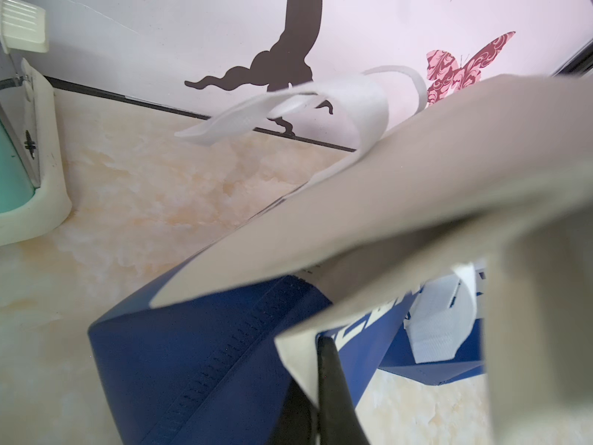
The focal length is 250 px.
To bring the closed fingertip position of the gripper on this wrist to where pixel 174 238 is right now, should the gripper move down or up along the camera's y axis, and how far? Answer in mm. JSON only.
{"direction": "up", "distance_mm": 32}

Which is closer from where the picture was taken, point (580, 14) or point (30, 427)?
point (30, 427)

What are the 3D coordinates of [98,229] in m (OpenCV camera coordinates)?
(-0.180, 0.005, 0.241)

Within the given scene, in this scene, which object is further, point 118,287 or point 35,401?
point 118,287

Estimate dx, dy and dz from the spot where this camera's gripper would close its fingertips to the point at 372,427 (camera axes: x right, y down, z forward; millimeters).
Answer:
(73, 151, 164)

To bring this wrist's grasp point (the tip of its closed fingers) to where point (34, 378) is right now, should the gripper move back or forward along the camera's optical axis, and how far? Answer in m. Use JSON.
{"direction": "forward", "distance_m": 0.085}

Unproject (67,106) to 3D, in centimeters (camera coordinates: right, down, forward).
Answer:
(-25.1, -12.0, 28.8)

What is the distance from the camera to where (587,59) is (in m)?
0.48

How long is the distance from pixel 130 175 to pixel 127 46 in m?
0.16

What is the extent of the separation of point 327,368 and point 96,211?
0.27m

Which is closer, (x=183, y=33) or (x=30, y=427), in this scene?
(x=30, y=427)

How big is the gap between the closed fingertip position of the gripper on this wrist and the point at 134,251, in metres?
0.22

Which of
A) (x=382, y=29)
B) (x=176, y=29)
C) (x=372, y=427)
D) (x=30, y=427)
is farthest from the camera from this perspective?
(x=382, y=29)

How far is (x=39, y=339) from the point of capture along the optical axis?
192 millimetres

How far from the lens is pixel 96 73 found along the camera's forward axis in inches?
13.00

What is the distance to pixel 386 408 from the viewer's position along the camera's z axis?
10.88 inches

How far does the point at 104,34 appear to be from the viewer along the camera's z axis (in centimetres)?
30.1

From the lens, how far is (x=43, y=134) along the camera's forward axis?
21.9 centimetres

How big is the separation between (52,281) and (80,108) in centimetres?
19.1

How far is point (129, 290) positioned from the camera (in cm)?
22.8

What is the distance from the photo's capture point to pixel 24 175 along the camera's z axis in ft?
0.60

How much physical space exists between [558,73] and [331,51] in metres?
0.57

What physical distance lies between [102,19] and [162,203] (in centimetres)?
20.9

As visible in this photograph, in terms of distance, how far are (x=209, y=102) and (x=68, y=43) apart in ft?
0.53

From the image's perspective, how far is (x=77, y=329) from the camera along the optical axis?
20.2cm

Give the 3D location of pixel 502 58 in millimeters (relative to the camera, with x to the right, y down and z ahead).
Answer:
(405, -303, 452)

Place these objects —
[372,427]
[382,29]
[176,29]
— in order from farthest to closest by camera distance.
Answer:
[382,29] → [176,29] → [372,427]
